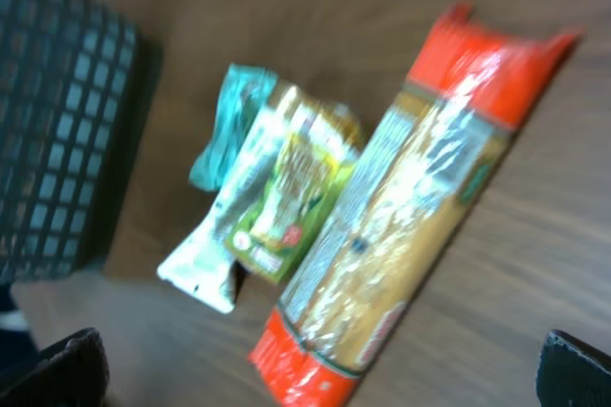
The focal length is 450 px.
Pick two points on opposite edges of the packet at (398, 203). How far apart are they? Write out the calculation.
Physical size ~ 27.4 cm
Endpoints: (277, 398), (502, 36)
Size in pixels = sqrt((502 - 277)**2 + (398 - 36)**2) = 426 px
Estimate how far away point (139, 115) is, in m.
0.59
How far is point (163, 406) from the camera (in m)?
0.45
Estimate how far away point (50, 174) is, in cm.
51.4
